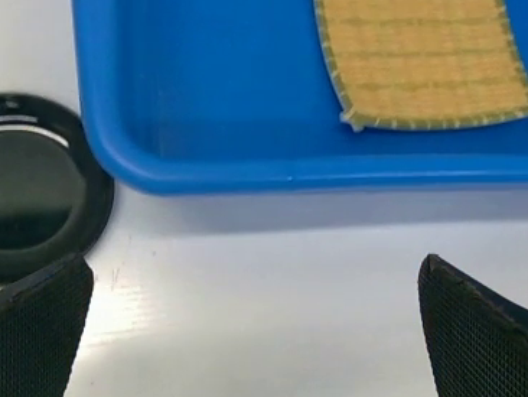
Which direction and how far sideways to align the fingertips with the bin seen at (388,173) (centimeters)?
right by 8

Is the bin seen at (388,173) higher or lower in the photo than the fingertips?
higher

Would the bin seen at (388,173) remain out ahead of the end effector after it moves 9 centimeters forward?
yes

